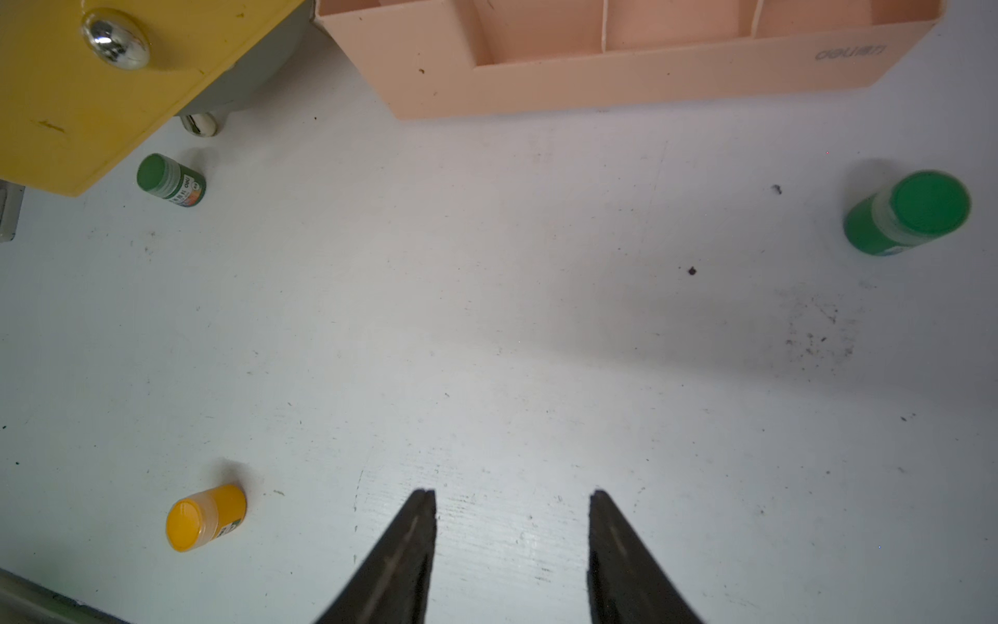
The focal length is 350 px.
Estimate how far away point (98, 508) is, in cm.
30.5
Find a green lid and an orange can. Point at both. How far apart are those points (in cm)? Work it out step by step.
Green lid: at (150, 174), depth: about 30.0 cm
Orange can: at (206, 514), depth: about 24.6 cm
Difference in the image plane: about 26.0 cm
Depth difference = 30.0 - 24.6 = 5.4 cm
Total distance = sqrt(difference in the image plane^2 + depth difference^2) = sqrt(26.0^2 + 5.4^2) = 26.6 cm
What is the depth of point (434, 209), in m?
0.273
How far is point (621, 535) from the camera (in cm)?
7.5
